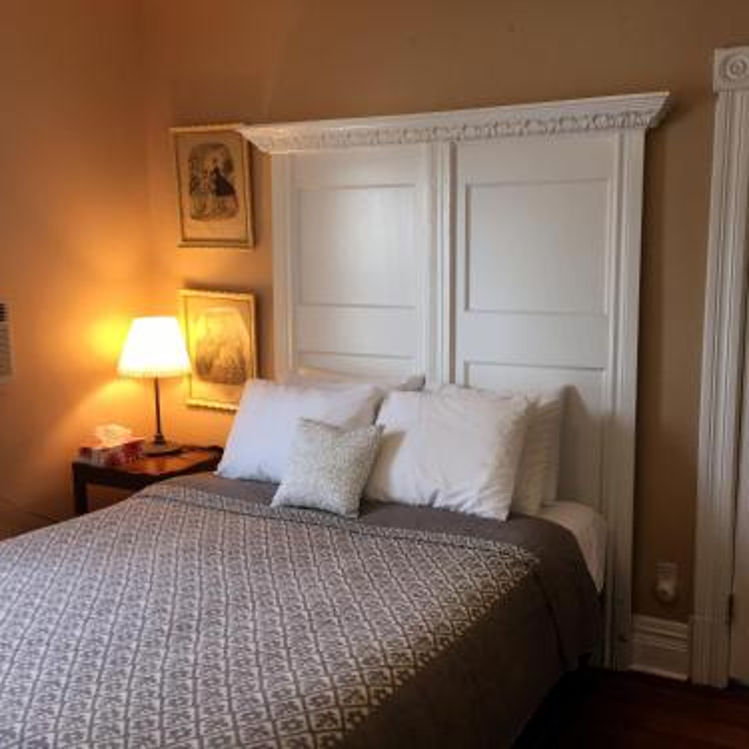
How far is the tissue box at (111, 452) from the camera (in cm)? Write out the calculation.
Endpoints: (77, 458), (143, 449)
Physical size ≈ 26.9 cm
Size in the image = √((143 - 77)² + (458 - 449)²) = 67 px
Focal length ≈ 810 px
Distance = focal length × physical size / size in the image = 810 × 26.9 / 67 = 325.2 cm
